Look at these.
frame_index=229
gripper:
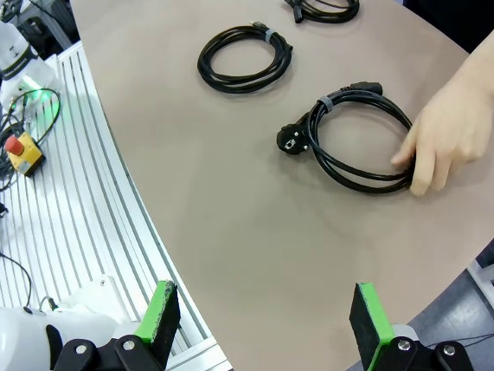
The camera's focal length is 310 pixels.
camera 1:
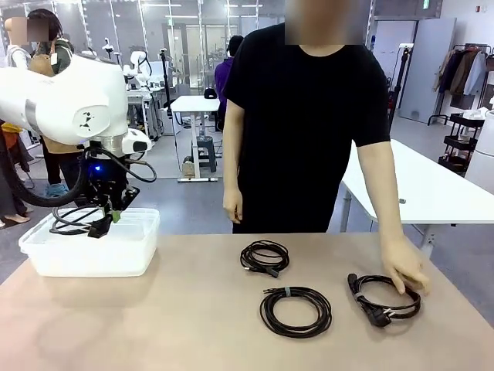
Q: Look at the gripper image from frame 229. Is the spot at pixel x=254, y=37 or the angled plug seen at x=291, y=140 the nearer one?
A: the angled plug seen at x=291, y=140
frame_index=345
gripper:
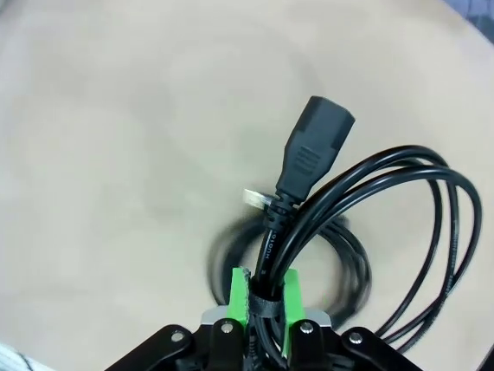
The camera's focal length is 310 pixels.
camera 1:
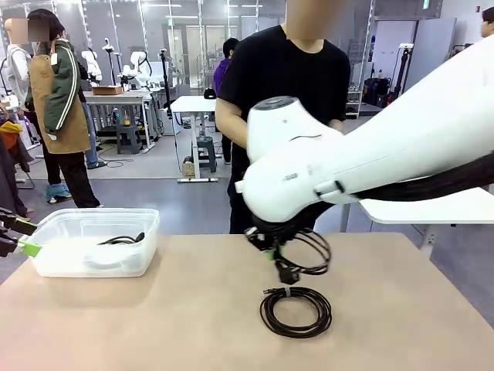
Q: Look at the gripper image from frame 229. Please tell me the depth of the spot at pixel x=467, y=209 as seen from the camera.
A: 32.1 centimetres
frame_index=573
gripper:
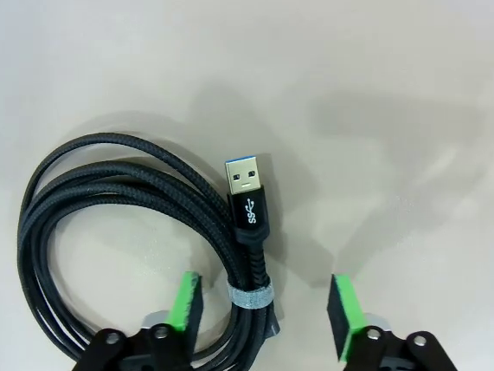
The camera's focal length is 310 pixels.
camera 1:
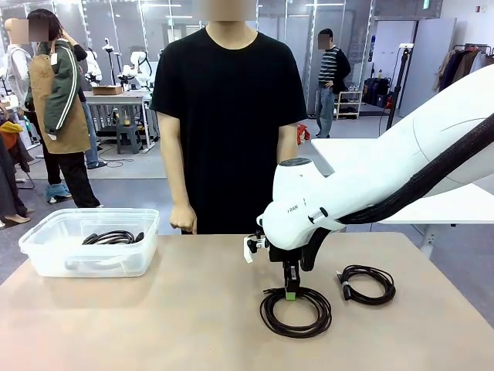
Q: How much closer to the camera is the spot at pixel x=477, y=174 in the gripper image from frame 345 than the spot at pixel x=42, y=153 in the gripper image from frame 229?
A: 34.5 centimetres
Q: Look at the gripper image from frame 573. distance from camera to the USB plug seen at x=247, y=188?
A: 11.9 centimetres
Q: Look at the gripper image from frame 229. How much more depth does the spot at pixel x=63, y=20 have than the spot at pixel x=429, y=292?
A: 154.7 centimetres
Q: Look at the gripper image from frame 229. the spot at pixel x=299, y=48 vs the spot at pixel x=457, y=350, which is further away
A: the spot at pixel x=299, y=48
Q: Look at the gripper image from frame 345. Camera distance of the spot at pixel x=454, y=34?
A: 27.8 centimetres
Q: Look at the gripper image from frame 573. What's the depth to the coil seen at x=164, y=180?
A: 12.0 centimetres
